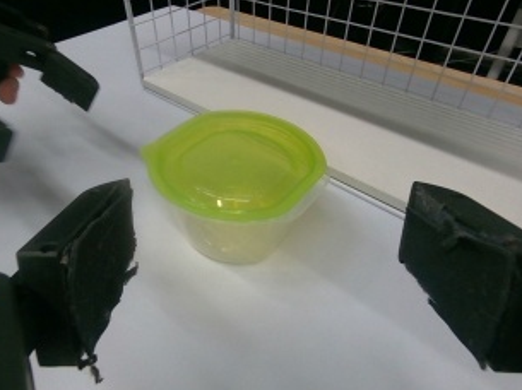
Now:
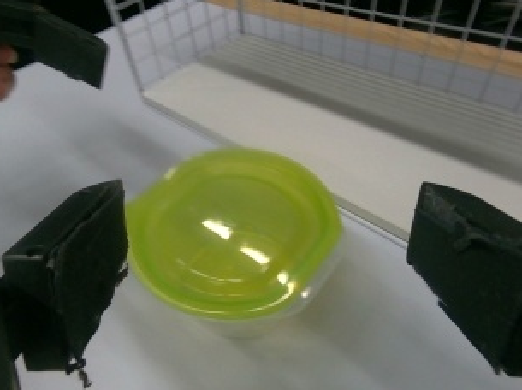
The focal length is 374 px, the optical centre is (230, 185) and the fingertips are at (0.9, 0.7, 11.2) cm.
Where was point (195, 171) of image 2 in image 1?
[205, 126]
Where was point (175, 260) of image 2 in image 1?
[189, 185]
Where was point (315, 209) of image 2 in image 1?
[306, 155]
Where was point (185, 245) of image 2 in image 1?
[196, 176]
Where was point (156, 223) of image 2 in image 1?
[172, 160]
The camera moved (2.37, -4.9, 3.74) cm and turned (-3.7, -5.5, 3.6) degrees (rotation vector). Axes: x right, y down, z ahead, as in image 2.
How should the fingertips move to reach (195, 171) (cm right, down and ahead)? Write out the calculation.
Match in image 1: (205, 126)
Lens distortion: small
Without the rotation = (205, 126) rotated by (3.7, 5.5, -3.6) degrees = (236, 102)
Parallax in y = 102 - 171 = -69 px
Pixels from centre = 102 - 185 = -83 px
Depth = (focal length * move down - pixels from centre * move ahead) / parallax = (374 * (-4.9) - (-83) * 3.74) / (-69) = (-1832.6 - (-310.42)) / (-69) = -1522.18 / (-69) = 22.1 cm
Right of the camera = (x - centre x) * depth / focal length = (195 - 230) * 22.1 / 374 = -2.1 cm
Down from the camera = (y - centre y) * depth / focal length = (171 - 185) * 22.1 / 374 = -0.8 cm
From the fingertips = (right, down, depth) - fingertips = (-2.1, -0.8, 22.1) - (0.9, 0.7, 11.2) = (-3.0, -1.5, 10.9) cm
Would closing now pinch that exact spot? no
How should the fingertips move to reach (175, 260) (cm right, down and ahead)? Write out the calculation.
Match in image 1: (189, 185)
Lens distortion: small
Without the rotation = (189, 185) rotated by (3.7, 5.5, -3.6) degrees = (224, 162)
Parallax in y = 162 - 260 = -98 px
Pixels from centre = 162 - 185 = -23 px
Depth = (focal length * move down - pixels from centre * move ahead) / parallax = (374 * (-4.9) - (-23) * 3.74) / (-98) = (-1832.6 - (-86.02)) / (-98) = -1746.58 / (-98) = 17.8 cm
Right of the camera = (x - centre x) * depth / focal length = (175 - 230) * 17.8 / 374 = -2.6 cm
Down from the camera = (y - centre y) * depth / focal length = (260 - 185) * 17.8 / 374 = 3.6 cm
From the fingertips = (right, down, depth) - fingertips = (-2.6, 3.6, 17.8) - (0.9, 0.7, 11.2) = (-3.5, 2.9, 6.6) cm
Would closing now pinch that exact spot? no
